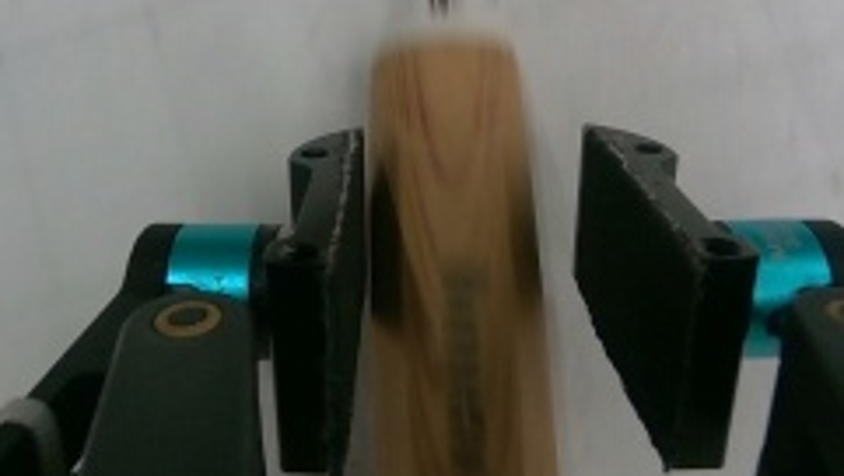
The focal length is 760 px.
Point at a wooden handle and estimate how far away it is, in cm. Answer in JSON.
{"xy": [464, 428], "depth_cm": 8.6}
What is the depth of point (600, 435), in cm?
11.2
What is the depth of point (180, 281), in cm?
7.7
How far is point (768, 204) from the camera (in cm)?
11.8
